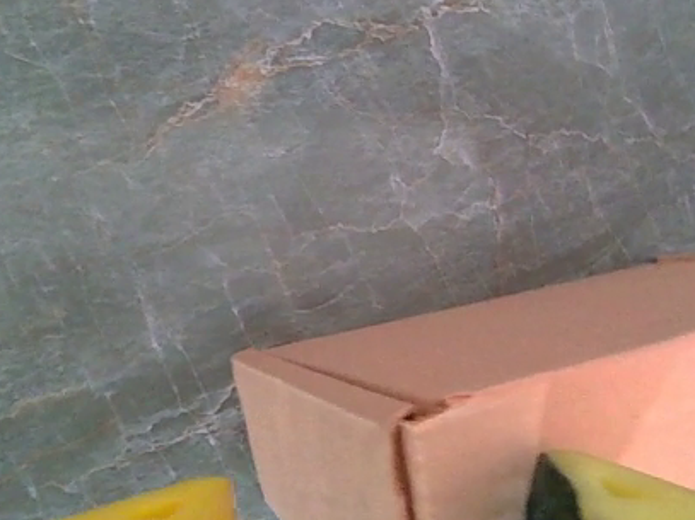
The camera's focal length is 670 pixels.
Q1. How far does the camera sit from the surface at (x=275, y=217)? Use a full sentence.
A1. The estimated depth of the surface at (x=275, y=217) from the camera is 184 mm.

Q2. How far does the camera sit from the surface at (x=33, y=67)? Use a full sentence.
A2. The estimated depth of the surface at (x=33, y=67) from the camera is 163 mm.

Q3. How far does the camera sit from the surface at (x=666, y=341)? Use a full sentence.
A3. The estimated depth of the surface at (x=666, y=341) from the camera is 106 mm.

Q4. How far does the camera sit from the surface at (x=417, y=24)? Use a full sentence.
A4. The estimated depth of the surface at (x=417, y=24) from the camera is 200 mm.

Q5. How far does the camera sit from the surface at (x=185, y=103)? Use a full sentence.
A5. The estimated depth of the surface at (x=185, y=103) from the camera is 176 mm.

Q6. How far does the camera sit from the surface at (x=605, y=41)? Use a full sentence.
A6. The estimated depth of the surface at (x=605, y=41) from the camera is 226 mm.

